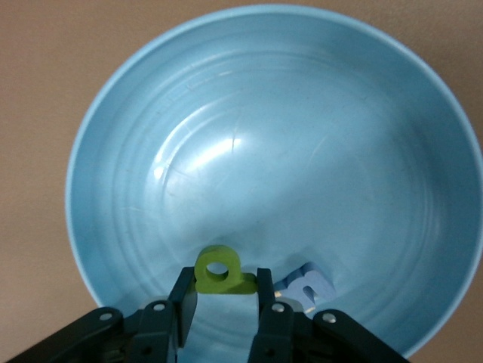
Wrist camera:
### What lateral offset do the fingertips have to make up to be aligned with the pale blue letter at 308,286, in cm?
right 4.7

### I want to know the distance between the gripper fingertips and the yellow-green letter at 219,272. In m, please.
0.013

